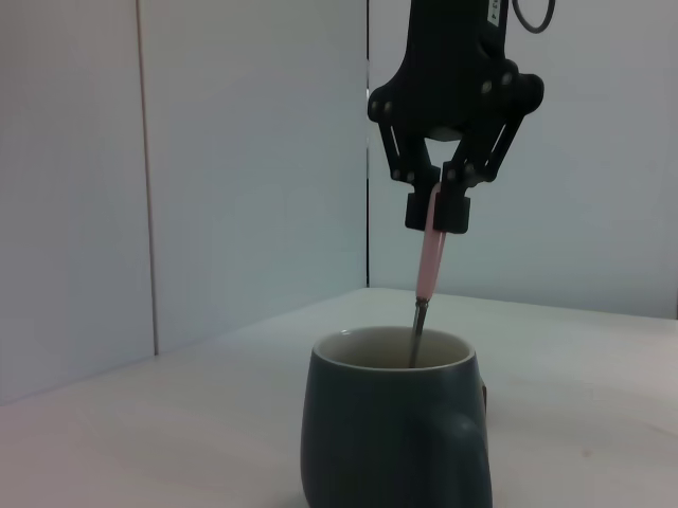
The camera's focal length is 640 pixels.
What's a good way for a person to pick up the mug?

Hold it by its handle and keep it upright in case there is something inside.

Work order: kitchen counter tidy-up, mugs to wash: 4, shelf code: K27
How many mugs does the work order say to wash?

4 mugs

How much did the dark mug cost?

I can't tell the mug's price from a photo.

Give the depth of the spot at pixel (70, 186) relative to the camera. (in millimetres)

529

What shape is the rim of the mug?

The rim is round, looking like an oval from this angle.

